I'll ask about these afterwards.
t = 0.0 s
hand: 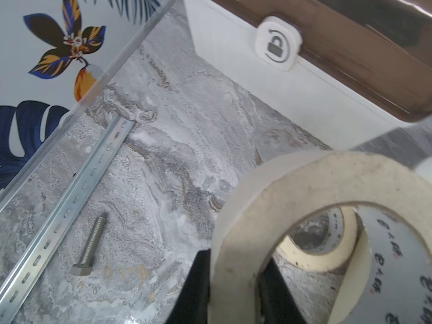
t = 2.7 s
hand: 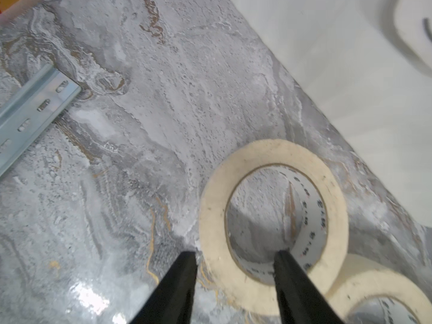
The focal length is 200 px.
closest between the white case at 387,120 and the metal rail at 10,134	the white case
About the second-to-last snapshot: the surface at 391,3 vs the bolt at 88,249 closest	the surface at 391,3
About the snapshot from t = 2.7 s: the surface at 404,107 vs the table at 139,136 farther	the table at 139,136
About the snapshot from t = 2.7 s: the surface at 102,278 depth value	6.6 inches
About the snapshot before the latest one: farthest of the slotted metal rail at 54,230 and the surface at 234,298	the slotted metal rail at 54,230
